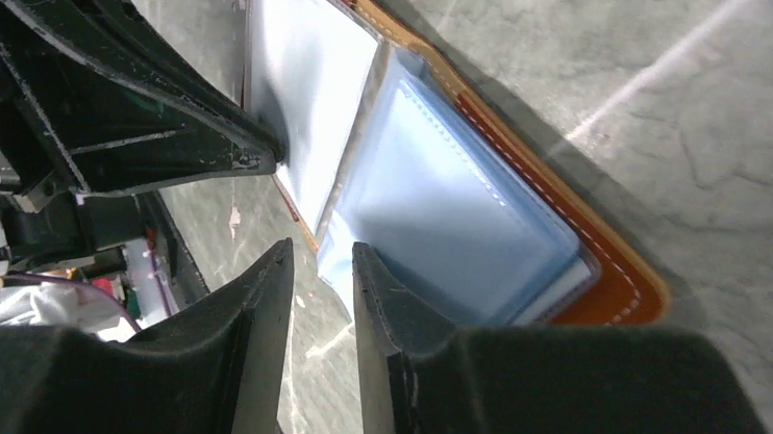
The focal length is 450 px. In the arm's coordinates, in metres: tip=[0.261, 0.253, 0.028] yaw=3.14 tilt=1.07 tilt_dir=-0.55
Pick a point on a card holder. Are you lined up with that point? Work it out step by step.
Card holder: at (627, 296)
Going straight down, the gripper lands at: (370, 236)
Offset right in the image ≈ 0.083 m
Offset up in the image ≈ 0.025 m (as if seen from straight overhead; perspective puts the point's pixel below the landing spot)
Image right, in the arm's axes = (cos(yaw), sin(yaw)) = (cos(3.14), sin(3.14)) = (-1.000, 0.002)
Image up, in the arm's axes = (-sin(yaw), cos(yaw)) = (-0.002, -1.000)
Move = offset right * image right + offset up * image up = 0.083 * (-1.000, 0.002) + 0.025 * (-0.002, -1.000) = (-0.083, -0.025) m
New position = tip + move = (0.261, 0.253) + (-0.083, -0.025) = (0.178, 0.228) m
Length of the move = sqrt((-0.083)^2 + (-0.025)^2) = 0.087 m
Lined up (within 0.02 m)? 0.087 >= 0.02, so no
